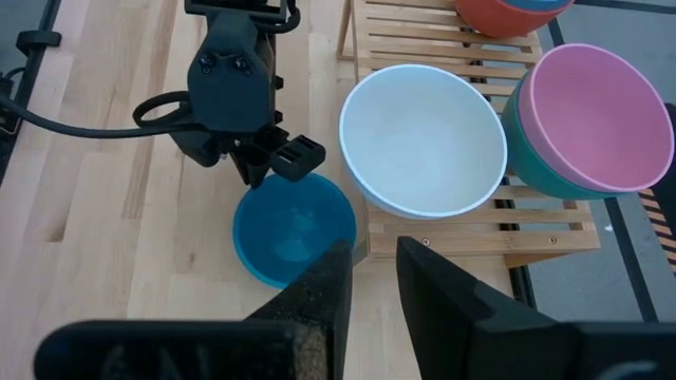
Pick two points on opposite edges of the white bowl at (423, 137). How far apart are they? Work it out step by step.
True size ≈ 14.9 cm
Edges: (340, 141), (506, 141)
Size in pixels = 506 − 340 = 166 px
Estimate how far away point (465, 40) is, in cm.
43.7
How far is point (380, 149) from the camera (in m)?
0.34
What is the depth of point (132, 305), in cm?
43.1
